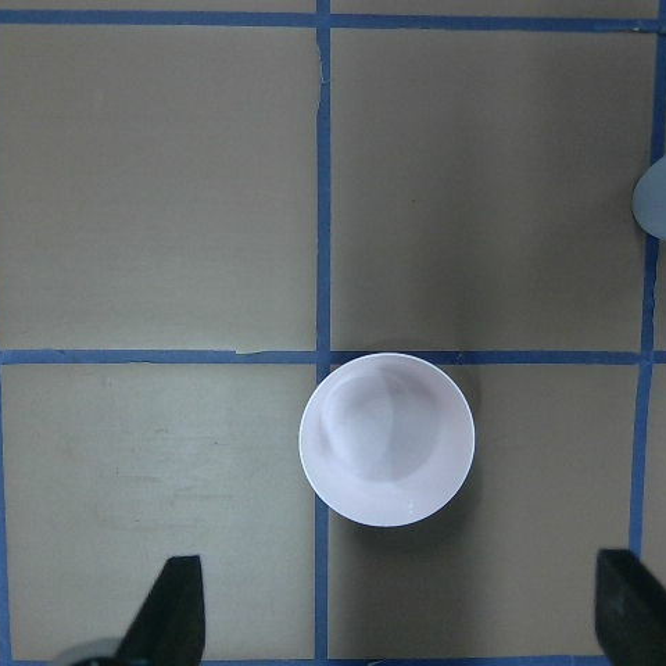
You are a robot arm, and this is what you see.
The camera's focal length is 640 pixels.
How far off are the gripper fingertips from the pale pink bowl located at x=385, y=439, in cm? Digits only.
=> 31.6
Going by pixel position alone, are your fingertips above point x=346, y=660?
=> yes
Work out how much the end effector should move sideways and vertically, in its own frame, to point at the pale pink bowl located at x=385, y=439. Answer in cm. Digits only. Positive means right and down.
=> [1.5, 5.5]
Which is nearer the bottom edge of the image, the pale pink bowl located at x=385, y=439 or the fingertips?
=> the fingertips
